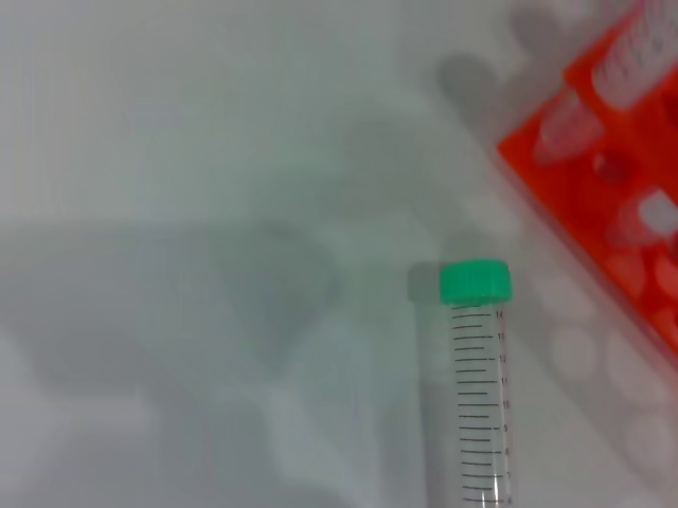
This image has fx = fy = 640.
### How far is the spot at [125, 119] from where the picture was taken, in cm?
Close to 21.1 centimetres.

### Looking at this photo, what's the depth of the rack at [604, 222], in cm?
Maybe 22.1 centimetres.

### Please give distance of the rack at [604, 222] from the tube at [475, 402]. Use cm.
Estimated: 7.6 centimetres.

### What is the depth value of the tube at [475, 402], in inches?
Somewhere near 8.1 inches.

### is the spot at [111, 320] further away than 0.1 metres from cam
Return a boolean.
True

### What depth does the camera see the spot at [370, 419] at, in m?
Roughly 0.201 metres from the viewpoint.

